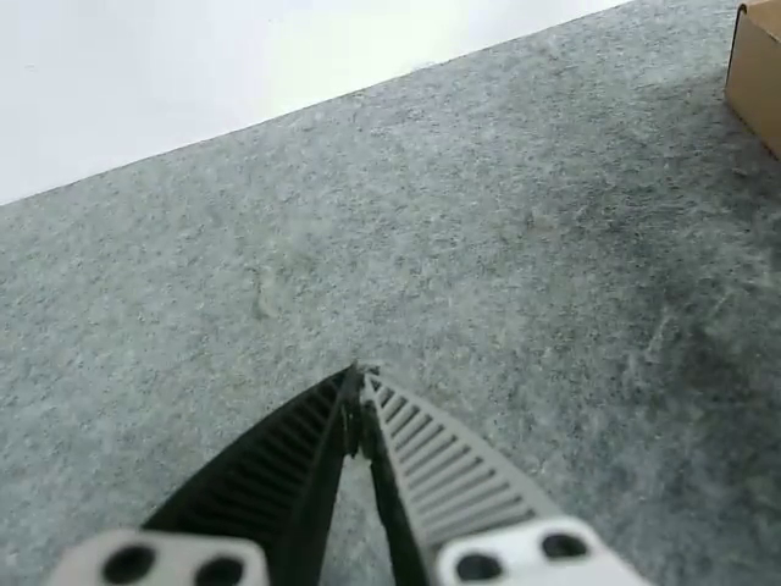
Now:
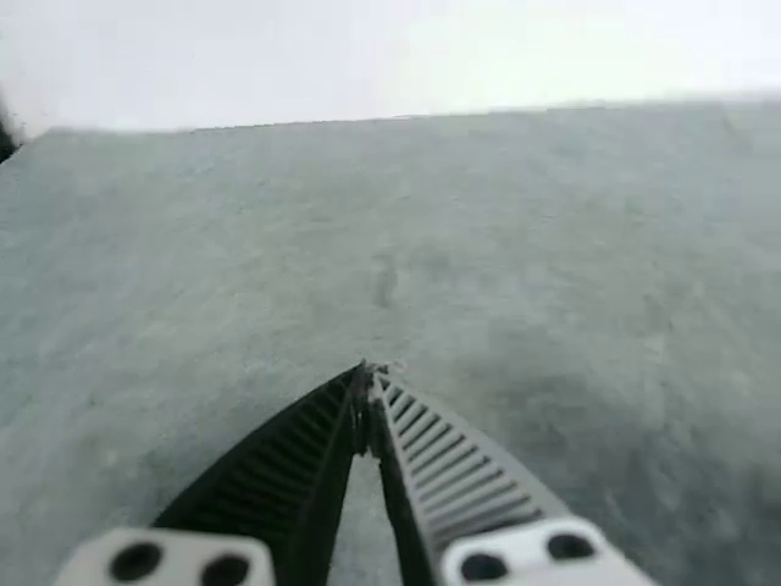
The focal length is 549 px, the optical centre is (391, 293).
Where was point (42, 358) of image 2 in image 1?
out of view
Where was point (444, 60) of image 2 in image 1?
[270, 59]
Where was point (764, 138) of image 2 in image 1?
[586, 50]
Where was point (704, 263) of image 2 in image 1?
[550, 185]
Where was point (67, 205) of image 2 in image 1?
out of view
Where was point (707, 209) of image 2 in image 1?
[545, 133]
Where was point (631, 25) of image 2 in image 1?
out of view
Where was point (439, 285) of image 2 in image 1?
[314, 281]
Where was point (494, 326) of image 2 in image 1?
[372, 305]
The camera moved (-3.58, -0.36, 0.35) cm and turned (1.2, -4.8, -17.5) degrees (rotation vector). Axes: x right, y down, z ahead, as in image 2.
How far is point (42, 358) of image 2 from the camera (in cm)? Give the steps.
In image 1: out of view, so can't triangulate
Estimated depth ≈ 25.0 cm
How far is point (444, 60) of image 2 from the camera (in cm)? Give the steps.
In image 1: (270, 59)
Lens distortion: small
Corrected for the turn = (270, 59) rotated by (-1.2, 4.8, 17.5) degrees = (390, 56)
Parallax in x = 390 − 444 = -54 px
Pixels from centre = 390 − 391 = -1 px
Depth = (focal length × move right − pixels from centre × move ahead) / parallax = (549 × (-3.58) − (-1) × 0.35) / (-54) = (-1965.42 − (-0.35)) / (-54) = -1965.07 / (-54) = 36.4 cm
